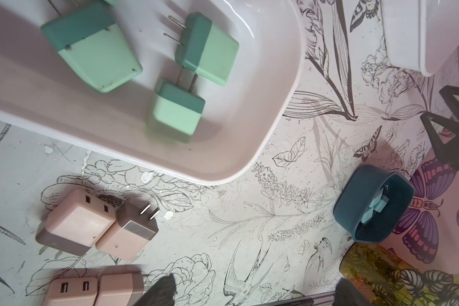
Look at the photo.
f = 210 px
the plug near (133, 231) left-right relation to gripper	Left.
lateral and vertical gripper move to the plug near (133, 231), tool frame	Left: 0.125 meters, then down: 0.060 meters.
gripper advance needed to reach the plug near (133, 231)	0.104 meters.
